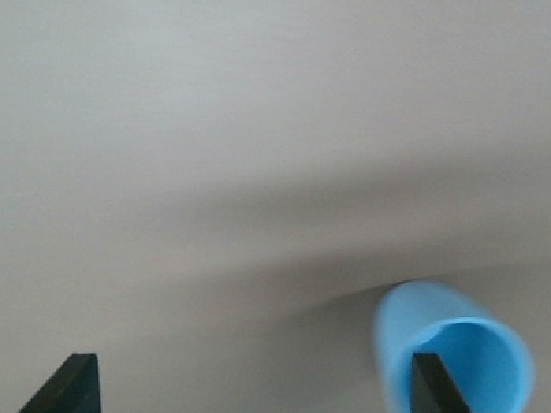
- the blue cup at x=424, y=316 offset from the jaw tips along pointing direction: 16 centimeters
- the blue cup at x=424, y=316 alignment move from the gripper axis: Right by 9 centimeters, then down by 5 centimeters
